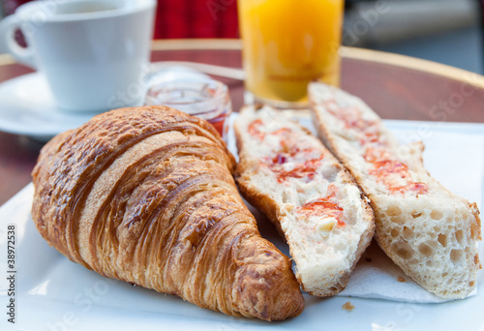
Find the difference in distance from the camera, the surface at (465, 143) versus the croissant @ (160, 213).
~10.3 cm
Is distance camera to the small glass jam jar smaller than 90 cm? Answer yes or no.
yes
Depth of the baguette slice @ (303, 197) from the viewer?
~34.9 cm
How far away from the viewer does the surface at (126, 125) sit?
~33.2 cm
